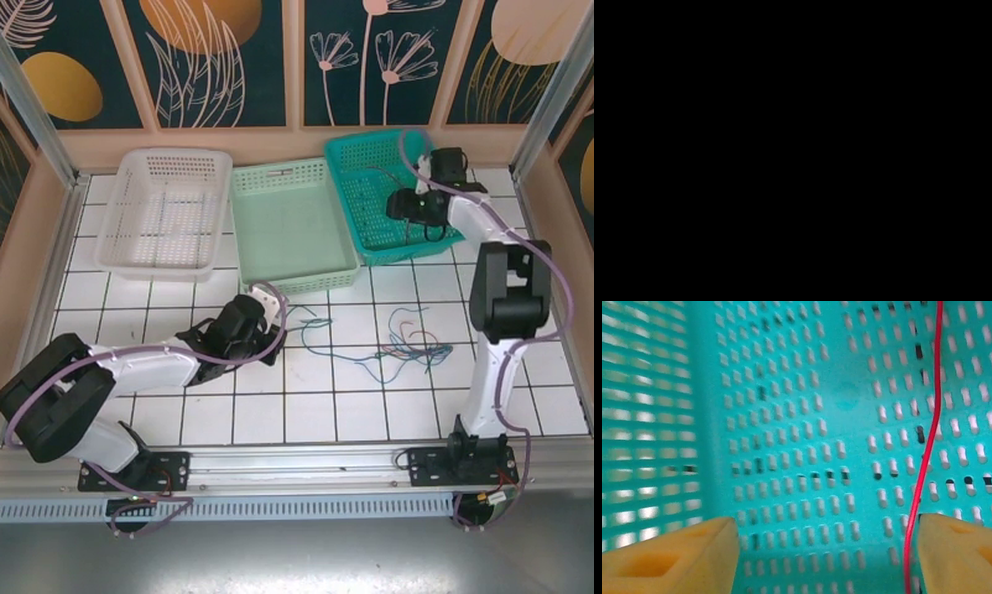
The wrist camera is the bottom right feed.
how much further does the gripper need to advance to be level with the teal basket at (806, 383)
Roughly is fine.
11 cm.
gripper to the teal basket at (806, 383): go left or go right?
Left.
